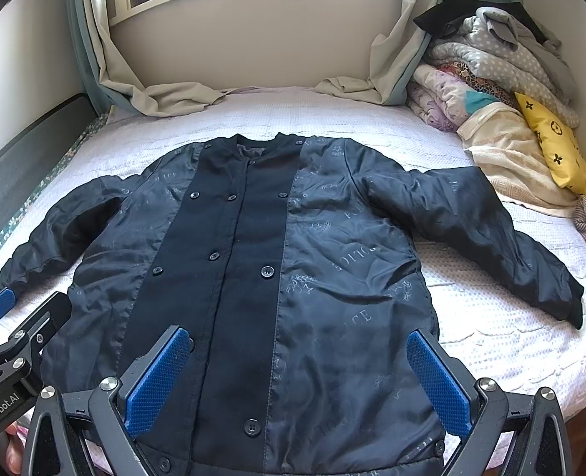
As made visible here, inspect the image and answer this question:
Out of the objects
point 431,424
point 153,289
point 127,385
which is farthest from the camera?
point 153,289

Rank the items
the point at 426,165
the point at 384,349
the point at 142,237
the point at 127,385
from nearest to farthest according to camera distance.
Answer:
the point at 127,385 < the point at 384,349 < the point at 142,237 < the point at 426,165

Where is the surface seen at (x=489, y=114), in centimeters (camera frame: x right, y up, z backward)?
(49.2, 32.7, -45.5)

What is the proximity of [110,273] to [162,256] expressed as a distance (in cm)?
7.9

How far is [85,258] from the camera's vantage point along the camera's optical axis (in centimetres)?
29.4

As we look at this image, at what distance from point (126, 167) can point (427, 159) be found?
73.1 centimetres

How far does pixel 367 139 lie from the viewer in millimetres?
544

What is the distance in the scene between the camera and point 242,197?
39.6 centimetres

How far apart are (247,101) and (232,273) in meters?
0.74

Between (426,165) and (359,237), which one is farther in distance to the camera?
(426,165)

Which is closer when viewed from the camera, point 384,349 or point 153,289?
point 384,349

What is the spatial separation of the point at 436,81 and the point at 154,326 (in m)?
0.84

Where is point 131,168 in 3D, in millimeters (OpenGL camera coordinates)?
(-413, 184, -549)

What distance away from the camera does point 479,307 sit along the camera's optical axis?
9.43 inches

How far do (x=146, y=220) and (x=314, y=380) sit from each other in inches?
13.00

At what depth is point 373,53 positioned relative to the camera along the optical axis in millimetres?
736

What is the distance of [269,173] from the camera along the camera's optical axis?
45.0 centimetres

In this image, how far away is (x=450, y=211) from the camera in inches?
10.73

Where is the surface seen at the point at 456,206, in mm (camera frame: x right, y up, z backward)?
(203, 43, -274)

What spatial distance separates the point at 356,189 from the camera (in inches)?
14.10

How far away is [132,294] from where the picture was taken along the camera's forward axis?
0.26 metres

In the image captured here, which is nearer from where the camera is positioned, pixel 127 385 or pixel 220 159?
pixel 127 385

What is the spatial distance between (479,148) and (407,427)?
0.57m
